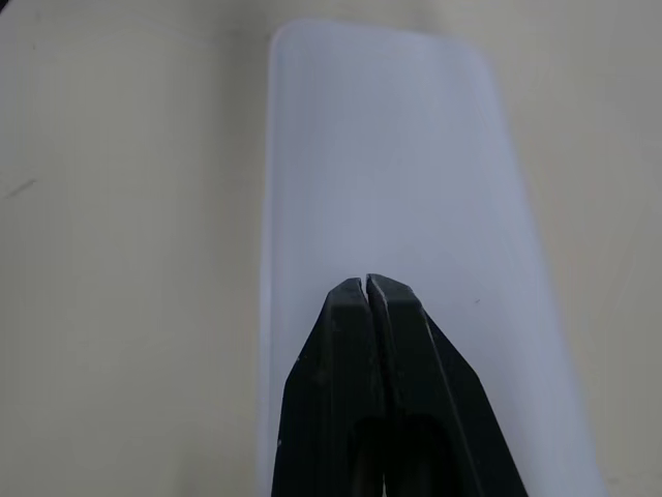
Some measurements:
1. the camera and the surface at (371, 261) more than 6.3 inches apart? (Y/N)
N
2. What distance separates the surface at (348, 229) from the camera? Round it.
Roughly 5 inches.
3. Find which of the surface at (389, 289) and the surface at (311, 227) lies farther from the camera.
The surface at (311, 227) is further.
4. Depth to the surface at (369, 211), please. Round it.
About 5 inches from the camera.
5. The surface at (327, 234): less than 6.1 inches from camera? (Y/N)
Y
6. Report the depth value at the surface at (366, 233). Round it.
Looks like 5 inches.
